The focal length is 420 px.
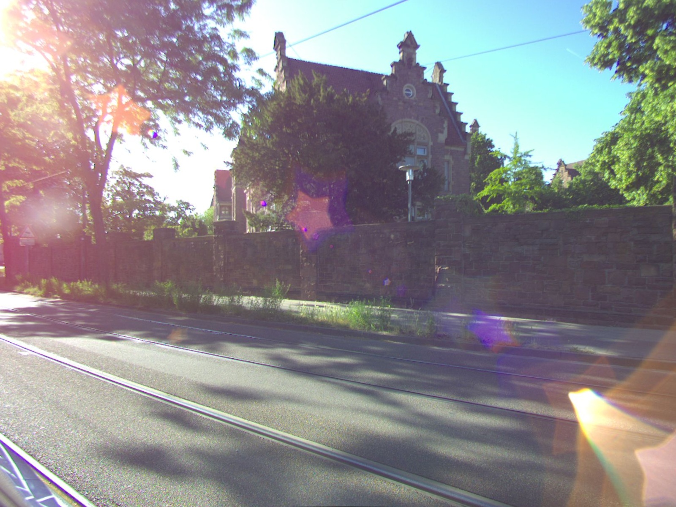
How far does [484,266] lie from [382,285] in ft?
9.47

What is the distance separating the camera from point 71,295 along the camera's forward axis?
16.8 meters

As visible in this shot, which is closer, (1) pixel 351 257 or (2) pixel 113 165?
(1) pixel 351 257

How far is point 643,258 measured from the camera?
7946 millimetres

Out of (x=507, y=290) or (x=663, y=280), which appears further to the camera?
(x=507, y=290)

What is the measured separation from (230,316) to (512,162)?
132 feet

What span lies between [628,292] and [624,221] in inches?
52.8

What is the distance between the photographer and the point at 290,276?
14.1 meters

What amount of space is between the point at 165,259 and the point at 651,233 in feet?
58.4

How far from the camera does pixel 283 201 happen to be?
811 inches

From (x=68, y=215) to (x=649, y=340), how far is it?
6756 centimetres

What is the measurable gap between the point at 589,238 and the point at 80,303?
53.9ft

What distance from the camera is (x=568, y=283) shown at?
8.79 meters

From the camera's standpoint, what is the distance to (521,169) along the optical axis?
44826mm

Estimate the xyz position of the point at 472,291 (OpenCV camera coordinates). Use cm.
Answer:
(326, 88, 1010)

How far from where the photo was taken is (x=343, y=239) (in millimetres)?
12693

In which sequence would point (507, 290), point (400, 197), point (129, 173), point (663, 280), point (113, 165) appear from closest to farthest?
point (663, 280) → point (507, 290) → point (113, 165) → point (400, 197) → point (129, 173)

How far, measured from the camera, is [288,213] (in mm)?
24646

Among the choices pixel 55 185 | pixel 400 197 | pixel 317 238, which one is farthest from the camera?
pixel 55 185

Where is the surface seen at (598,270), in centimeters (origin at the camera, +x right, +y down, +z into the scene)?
(526, 33, 840)

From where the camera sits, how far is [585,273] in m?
8.57

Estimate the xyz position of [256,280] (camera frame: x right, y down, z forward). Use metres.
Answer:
(-2.93, 0.94, 15.18)
